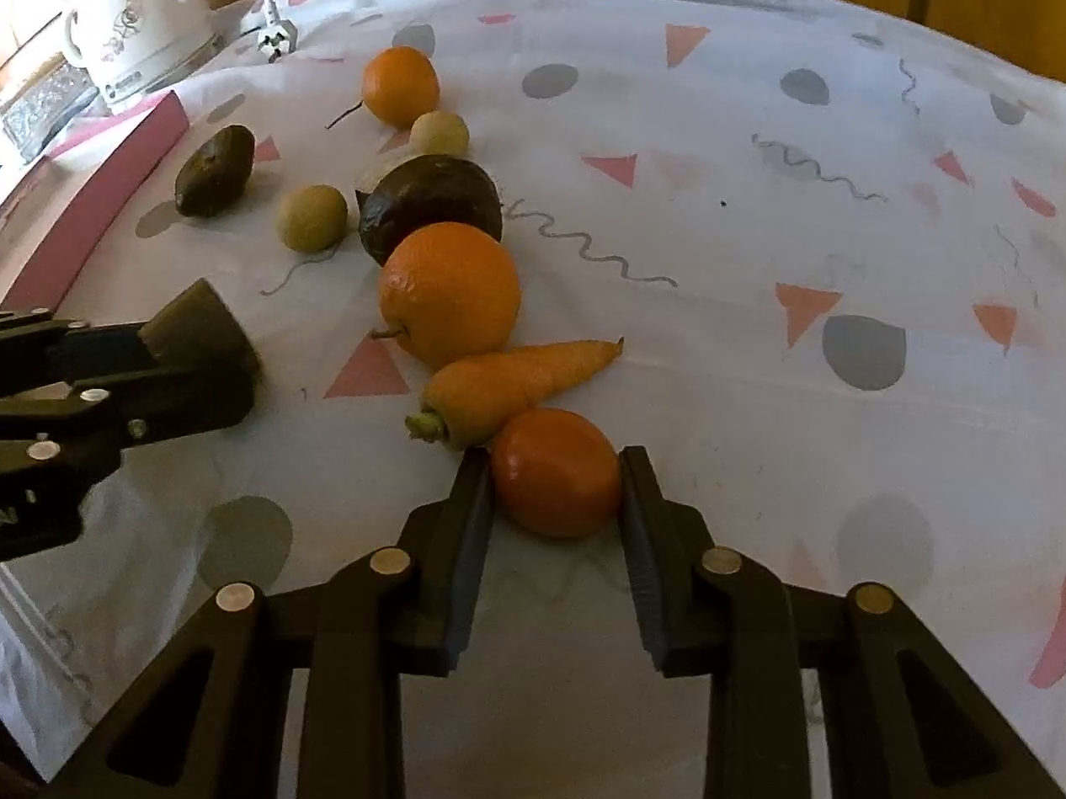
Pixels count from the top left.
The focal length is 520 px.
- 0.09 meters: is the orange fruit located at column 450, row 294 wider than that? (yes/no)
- No.
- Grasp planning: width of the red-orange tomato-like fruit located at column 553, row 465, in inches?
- Probably around 1.1 inches.
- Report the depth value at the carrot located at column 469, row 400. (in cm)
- It's roughly 11.8 centimeters from the lens.
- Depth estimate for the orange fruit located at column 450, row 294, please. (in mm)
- Looks like 124 millimeters.
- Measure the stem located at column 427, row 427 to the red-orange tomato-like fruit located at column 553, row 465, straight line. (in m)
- ~0.031 meters
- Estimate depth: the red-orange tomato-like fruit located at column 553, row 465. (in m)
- Maybe 0.107 meters.
